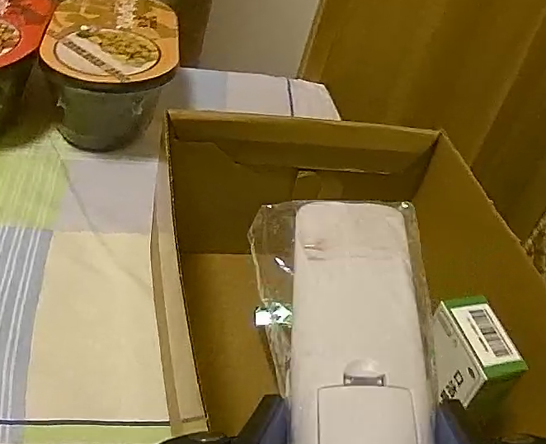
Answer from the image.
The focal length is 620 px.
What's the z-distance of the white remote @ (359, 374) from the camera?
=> 16 centimetres
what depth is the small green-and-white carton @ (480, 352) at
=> 31 centimetres
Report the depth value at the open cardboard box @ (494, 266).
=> 39 centimetres
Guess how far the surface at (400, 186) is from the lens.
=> 48 centimetres
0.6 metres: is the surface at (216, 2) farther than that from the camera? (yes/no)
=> yes
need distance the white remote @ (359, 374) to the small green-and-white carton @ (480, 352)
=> 18 centimetres
